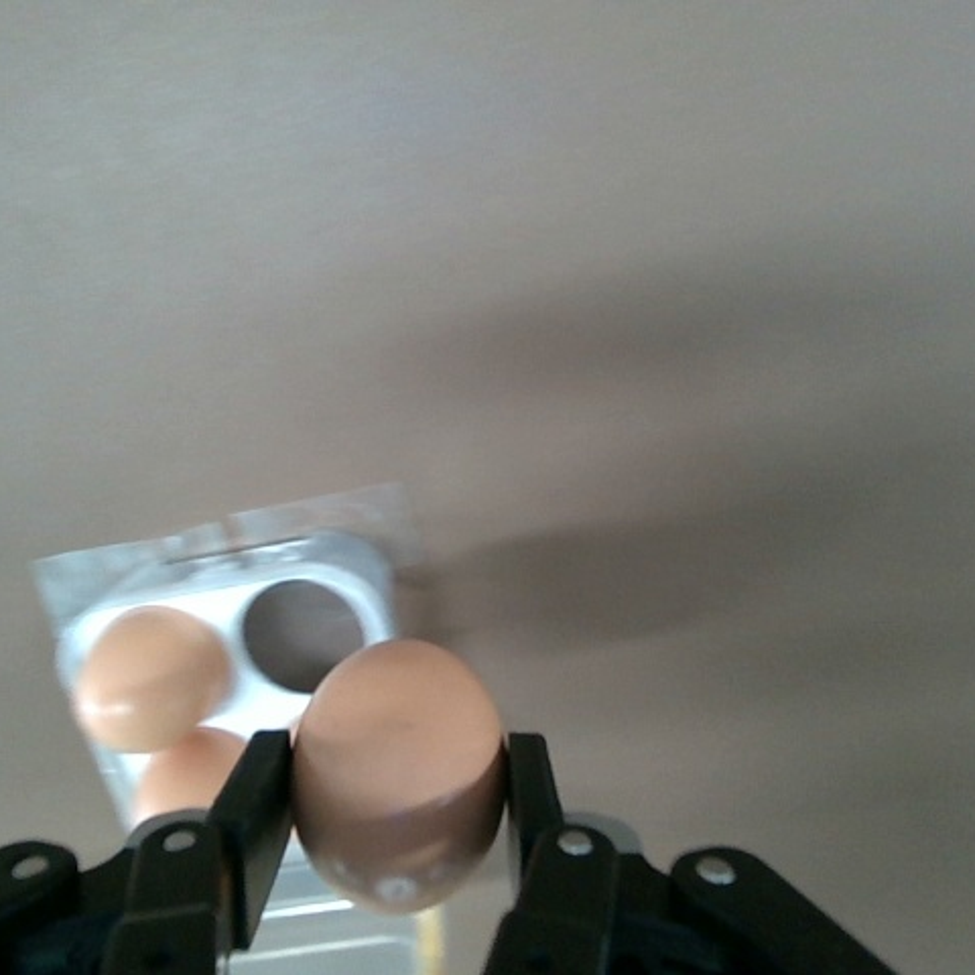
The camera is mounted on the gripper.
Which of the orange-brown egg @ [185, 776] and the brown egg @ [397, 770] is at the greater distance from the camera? the orange-brown egg
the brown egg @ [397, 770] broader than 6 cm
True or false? false
